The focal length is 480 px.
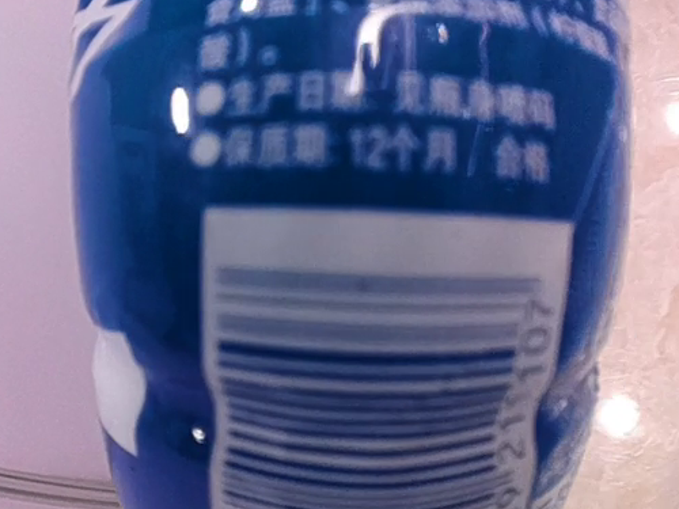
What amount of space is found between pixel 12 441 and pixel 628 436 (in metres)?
0.674

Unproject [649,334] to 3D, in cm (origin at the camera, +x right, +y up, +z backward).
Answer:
(20.4, -5.3, -26.7)

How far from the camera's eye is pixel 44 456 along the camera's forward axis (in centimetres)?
53.0

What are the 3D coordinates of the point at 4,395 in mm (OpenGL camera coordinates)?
(-422, -183, -487)

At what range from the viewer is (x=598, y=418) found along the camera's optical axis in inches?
10.79

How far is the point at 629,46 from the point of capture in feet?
1.073

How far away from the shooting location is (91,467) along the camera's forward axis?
578 mm

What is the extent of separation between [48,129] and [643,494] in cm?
66.0

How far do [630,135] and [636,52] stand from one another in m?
0.079

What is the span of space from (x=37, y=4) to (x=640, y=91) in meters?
0.632

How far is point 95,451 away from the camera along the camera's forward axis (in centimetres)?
58.0

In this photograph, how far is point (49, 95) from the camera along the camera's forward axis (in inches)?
18.62

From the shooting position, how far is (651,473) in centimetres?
23.5

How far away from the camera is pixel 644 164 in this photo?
11.79 inches

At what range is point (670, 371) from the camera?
24.9cm

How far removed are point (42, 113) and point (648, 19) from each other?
635mm

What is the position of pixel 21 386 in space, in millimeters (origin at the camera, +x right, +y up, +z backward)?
(-403, -171, -502)

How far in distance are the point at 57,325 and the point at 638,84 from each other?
667mm
